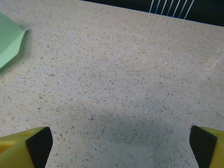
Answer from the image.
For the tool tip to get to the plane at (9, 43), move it 206 mm to the left, 15 mm up and 200 mm forward.
